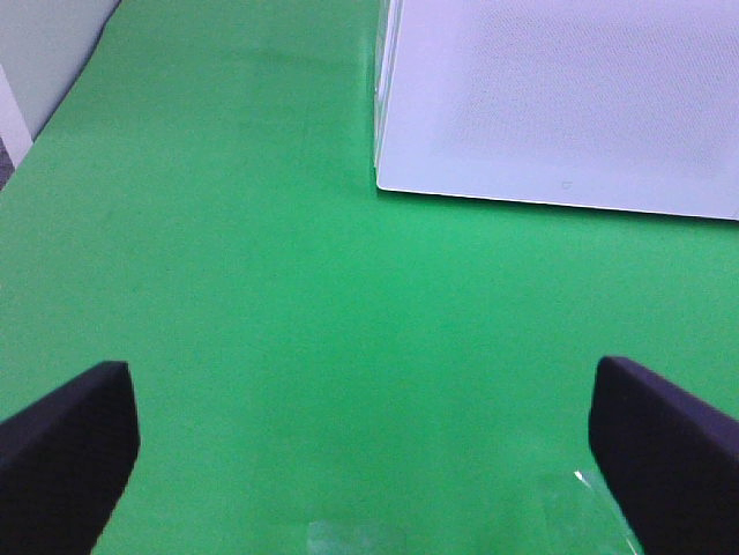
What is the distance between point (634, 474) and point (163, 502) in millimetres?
307

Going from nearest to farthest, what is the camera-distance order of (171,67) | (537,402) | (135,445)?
1. (135,445)
2. (537,402)
3. (171,67)

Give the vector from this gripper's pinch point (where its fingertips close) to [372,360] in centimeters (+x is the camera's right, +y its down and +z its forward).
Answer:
(0.4, 4.6, 29.0)

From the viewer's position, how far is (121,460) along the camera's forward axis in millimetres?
113

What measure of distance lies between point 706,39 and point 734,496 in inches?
16.32

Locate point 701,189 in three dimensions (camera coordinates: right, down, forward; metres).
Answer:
(0.290, -0.055, 0.499)

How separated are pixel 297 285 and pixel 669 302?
11.75 inches

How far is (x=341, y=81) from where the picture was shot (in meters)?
0.649

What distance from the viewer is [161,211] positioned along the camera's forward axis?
0.499 metres

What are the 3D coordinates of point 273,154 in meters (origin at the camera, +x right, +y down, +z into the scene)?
(-0.092, -0.096, 0.558)

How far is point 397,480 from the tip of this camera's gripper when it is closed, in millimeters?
260

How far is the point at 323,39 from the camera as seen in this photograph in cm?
70.8

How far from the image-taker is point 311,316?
43.4cm

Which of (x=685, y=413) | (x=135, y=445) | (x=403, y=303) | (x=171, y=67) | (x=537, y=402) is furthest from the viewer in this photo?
(x=171, y=67)

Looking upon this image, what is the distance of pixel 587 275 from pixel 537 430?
15.3 centimetres

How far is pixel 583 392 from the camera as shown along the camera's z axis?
40.3 centimetres

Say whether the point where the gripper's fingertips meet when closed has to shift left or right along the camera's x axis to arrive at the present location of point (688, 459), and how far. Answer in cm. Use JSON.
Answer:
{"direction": "right", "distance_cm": 5.1}

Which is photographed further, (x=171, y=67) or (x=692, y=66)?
(x=171, y=67)

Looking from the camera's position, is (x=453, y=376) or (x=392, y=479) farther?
(x=453, y=376)

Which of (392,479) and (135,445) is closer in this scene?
(135,445)

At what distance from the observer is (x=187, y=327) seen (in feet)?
1.379

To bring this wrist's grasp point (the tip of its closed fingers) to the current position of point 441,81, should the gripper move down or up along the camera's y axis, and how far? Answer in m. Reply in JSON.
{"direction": "up", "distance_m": 0.159}

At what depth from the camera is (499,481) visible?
1.177 feet

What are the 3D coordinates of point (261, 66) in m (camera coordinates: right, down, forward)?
(-0.122, -0.214, 0.661)

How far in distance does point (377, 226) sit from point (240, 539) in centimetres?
26.7

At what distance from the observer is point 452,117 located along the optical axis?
0.453 metres

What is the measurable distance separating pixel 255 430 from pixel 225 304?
10.6cm
